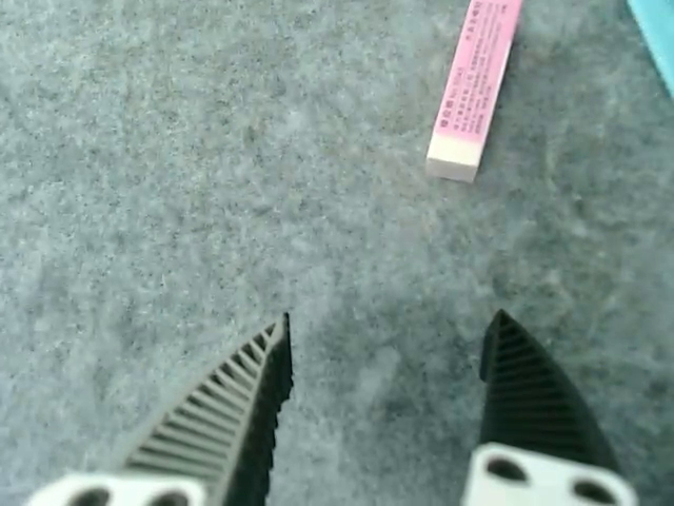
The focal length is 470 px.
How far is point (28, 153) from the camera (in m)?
0.18
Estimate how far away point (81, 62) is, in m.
0.18
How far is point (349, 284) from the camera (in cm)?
14.6
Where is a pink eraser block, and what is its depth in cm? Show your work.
Pixel: (488, 32)
Endpoints: (448, 80), (497, 93)
Apparent span = √((497 - 448)² + (93 - 80)²) = 51 px
True span ≈ 1.4 cm
Depth = focal length · true span / apparent span = 470 · 1.4 / 51 = 12.9 cm
